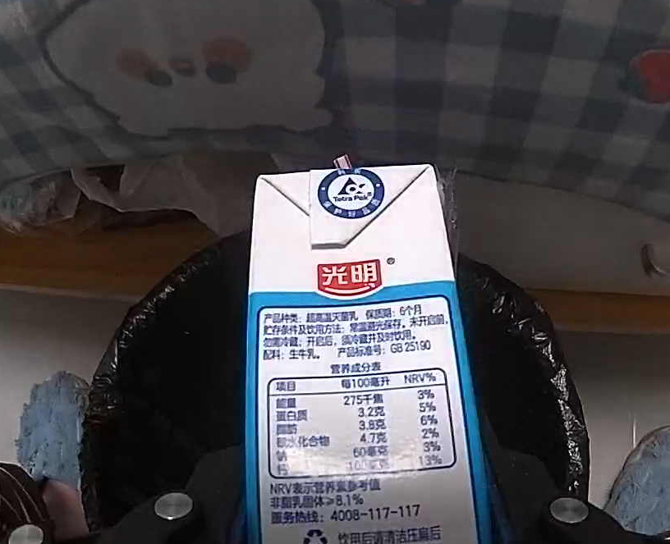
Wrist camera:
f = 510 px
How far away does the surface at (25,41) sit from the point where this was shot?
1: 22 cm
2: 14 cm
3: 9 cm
2

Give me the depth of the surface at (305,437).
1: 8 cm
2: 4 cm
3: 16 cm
1

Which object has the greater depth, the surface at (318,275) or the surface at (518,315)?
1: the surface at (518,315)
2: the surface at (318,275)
1

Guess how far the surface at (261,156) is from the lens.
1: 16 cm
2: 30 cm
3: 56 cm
2

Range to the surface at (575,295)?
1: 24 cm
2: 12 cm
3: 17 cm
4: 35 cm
4

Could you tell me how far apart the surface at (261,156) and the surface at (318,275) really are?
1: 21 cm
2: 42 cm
1

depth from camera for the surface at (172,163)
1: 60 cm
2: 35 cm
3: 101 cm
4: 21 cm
2

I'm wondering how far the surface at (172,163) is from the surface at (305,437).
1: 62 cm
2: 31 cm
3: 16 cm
2

